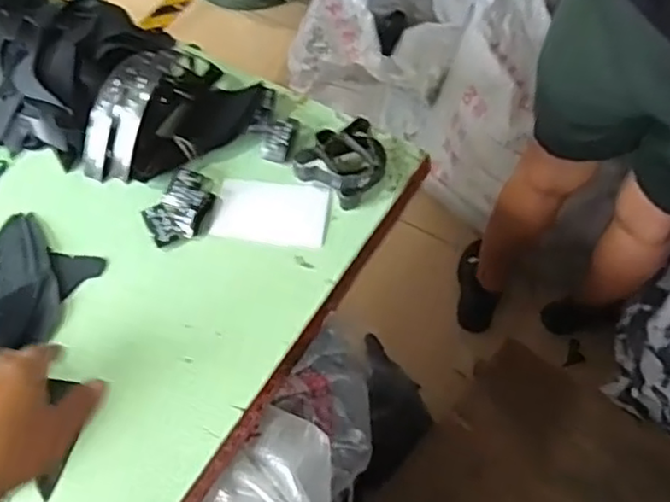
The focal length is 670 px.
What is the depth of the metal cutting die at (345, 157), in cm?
94.8
